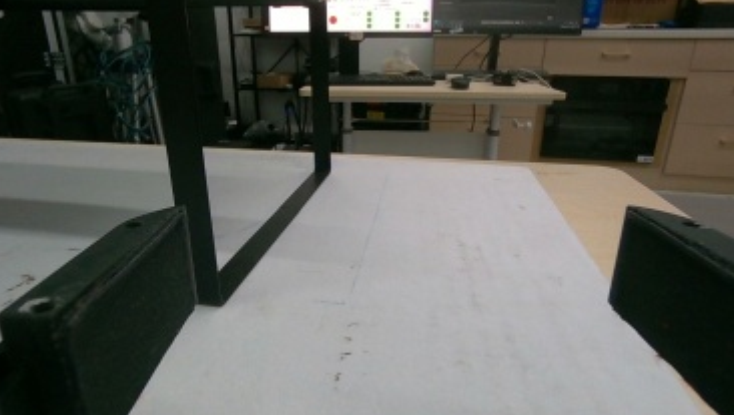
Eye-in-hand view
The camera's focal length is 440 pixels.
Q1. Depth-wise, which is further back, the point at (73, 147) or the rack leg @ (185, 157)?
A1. the point at (73, 147)

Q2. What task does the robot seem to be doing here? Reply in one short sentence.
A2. The open gripper seems to be positioned near a black metal frame on the table, perhaps to handle it, though the exact task isn't clear.

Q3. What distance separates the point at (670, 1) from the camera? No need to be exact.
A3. approximately 88 in

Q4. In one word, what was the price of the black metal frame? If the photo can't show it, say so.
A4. Unknown

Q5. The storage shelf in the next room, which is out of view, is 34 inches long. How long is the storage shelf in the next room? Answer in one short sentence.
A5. The storage shelf in the next room is 34 inches long.

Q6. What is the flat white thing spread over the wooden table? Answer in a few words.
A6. A white sheet covering

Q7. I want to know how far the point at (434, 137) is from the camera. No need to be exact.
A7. approximately 65 in

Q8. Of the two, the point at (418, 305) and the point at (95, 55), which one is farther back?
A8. the point at (95, 55)

